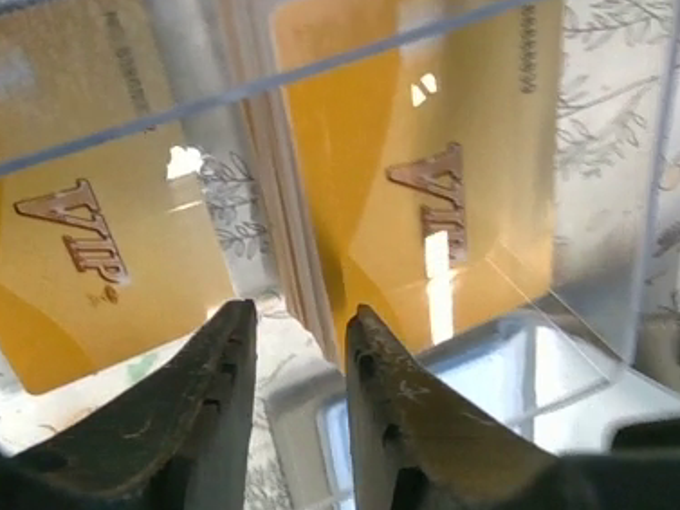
- For the log: distance between the surface at [166, 462] and the surface at [478, 357]? (in cm)
= 17.4
- Need depth of the surface at [516, 141] from the camera. (in cm)
= 15.3
- i need the depth for the surface at [166, 462]
(in cm)
= 7.3
- camera-to-surface at [478, 357] minus camera-to-surface at [329, 11]? (in cm)
= 11.2
- what's the real distance the surface at [516, 141] to the surface at [27, 60]
(in cm)
= 9.4
- Please report the distance between the lens and the surface at [392, 253]. (in cm)
= 15.5
- How far do you reckon the surface at [450, 141] is from the surface at [392, 253]? (in cm)
= 2.5
- How far away from the viewer does the surface at [27, 60] sit? (in cm)
= 13.9
